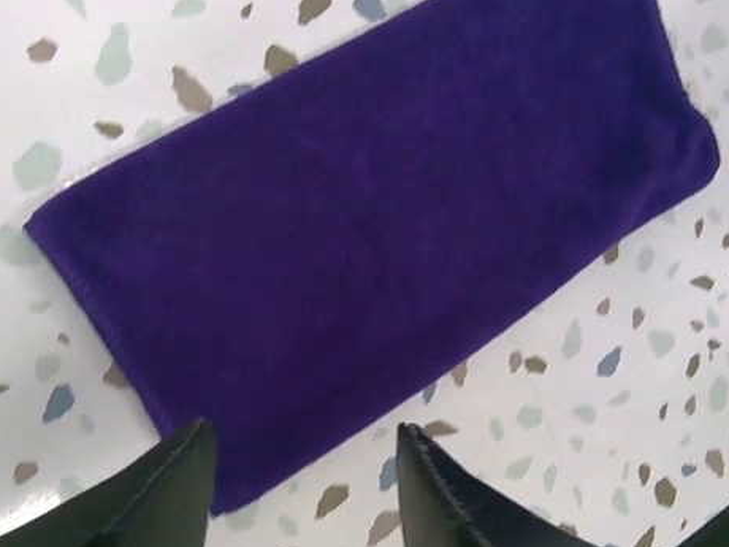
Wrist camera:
Input: What is the lateral distance, with direction, from the gripper tips to the deep purple terry-cloth towel at pixel (x=286, y=263), in centimeters?
Output: left by 1.2
Input: What's the approach distance from the fingertips to the deep purple terry-cloth towel at pixel (x=286, y=263), in centimeters? Number only.
Output: 11.0
